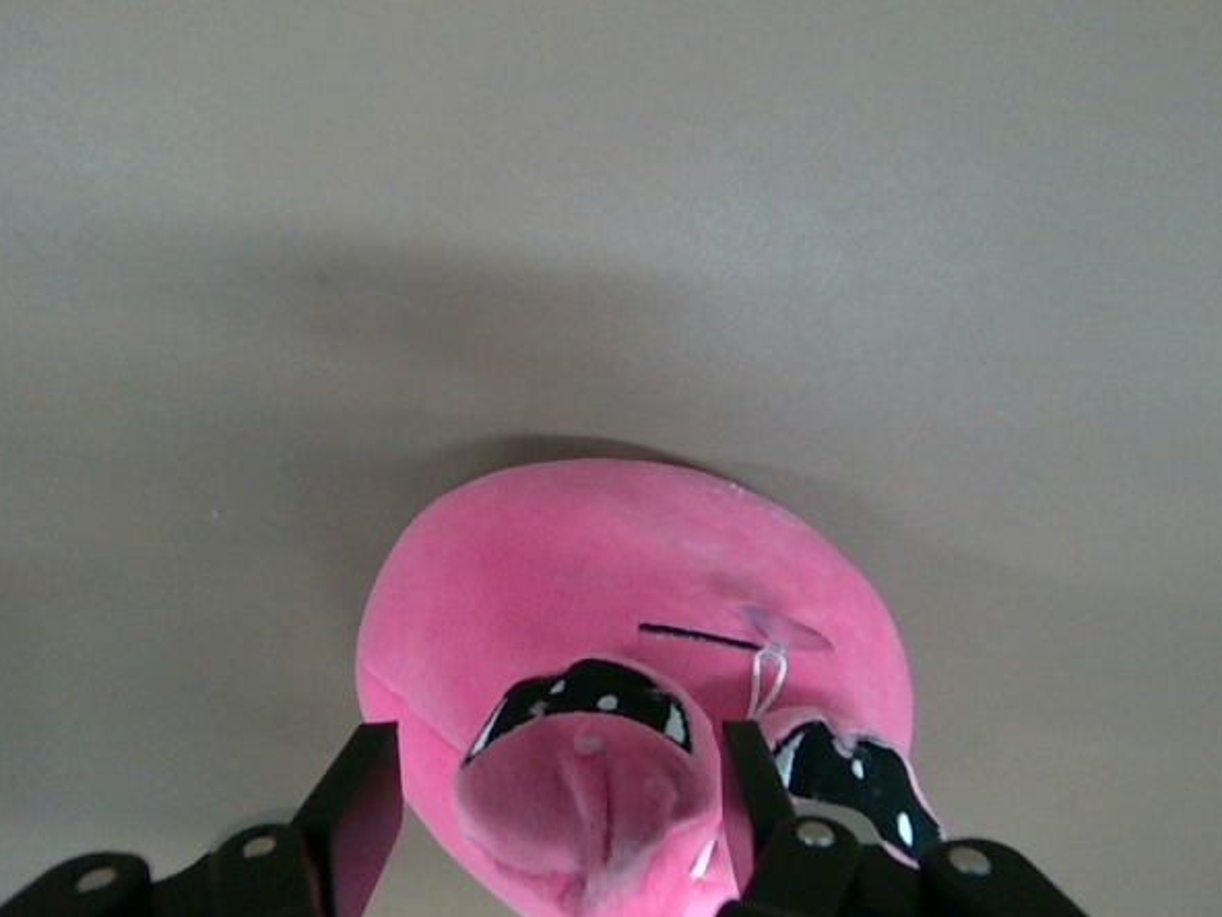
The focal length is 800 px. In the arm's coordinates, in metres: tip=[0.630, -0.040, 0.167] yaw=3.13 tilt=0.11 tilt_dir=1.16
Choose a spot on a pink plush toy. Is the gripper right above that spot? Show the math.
Pink plush toy: pixel (572, 620)
Where the gripper would land: (559, 754)
Offset right in the image: about 0.000 m
Offset up in the image: about 0.009 m
Image right, in the arm's axes = (cos(yaw), sin(yaw)) = (cos(3.13), sin(3.13)) = (-1.000, 0.012)
Image up, in the arm's axes = (-sin(yaw), cos(yaw)) = (-0.012, -1.000)
Move = offset right * image right + offset up * image up = 0.000 * (-1.000, 0.012) + 0.009 * (-0.012, -1.000) = (0.000, -0.009) m
New position = tip + move = (0.630, -0.040) + (0.000, -0.009) = (0.630, -0.049) m
Distance to move = sqrt(0.000^2 + (-0.009)^2) = 0.009 m
Lined up (within 0.02 m)? 0.009 < 0.02, so yes
